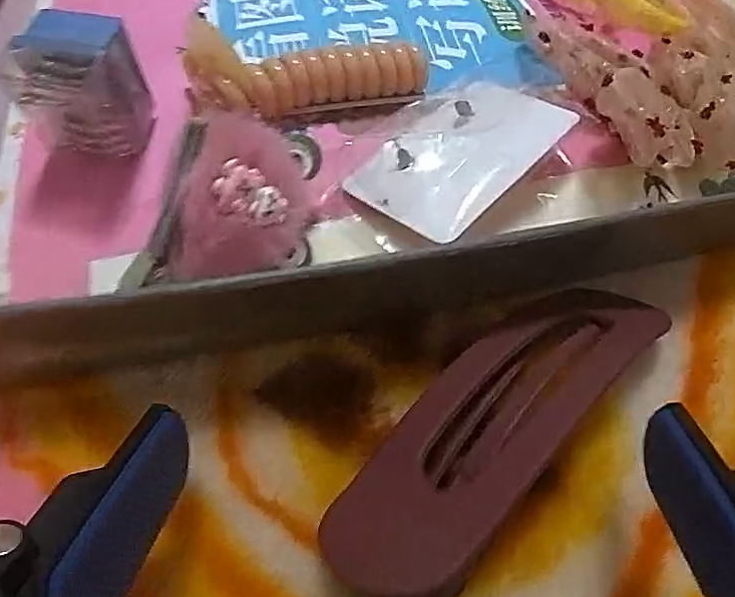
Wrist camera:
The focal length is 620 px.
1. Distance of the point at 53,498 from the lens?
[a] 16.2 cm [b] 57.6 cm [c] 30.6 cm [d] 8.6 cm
d
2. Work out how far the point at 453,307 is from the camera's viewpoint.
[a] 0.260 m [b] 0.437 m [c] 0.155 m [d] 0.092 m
c
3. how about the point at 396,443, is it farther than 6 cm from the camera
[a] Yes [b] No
a
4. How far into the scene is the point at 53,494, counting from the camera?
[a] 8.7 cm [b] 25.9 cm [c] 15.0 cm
a
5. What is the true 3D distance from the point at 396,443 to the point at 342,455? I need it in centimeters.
1.8 cm
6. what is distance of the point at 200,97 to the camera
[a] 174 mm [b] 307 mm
a
